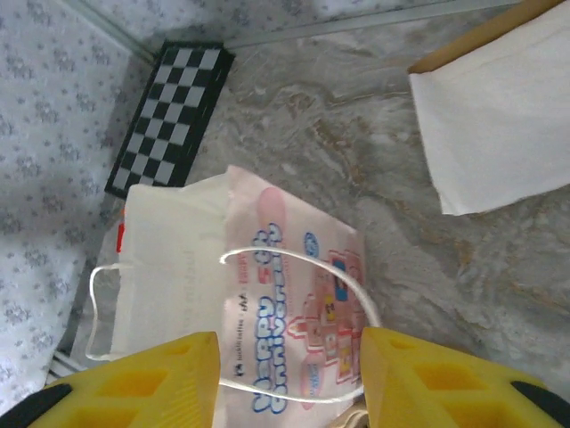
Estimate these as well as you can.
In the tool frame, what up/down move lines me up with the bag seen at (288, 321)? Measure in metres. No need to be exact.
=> For the arm to point straight at the bag seen at (288, 321), its up/down shift in the tool frame is 0.12 metres down.
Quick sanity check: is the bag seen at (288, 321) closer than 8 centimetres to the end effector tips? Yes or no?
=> No.
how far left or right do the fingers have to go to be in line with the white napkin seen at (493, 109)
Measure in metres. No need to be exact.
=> Measured left/right from the fingertips, the white napkin seen at (493, 109) sits 0.25 metres to the right.
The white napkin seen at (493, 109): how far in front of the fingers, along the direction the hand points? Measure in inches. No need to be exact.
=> Ignoring sideways offset, the white napkin seen at (493, 109) is ahead of the fingertips along the tool axis by 14 inches.
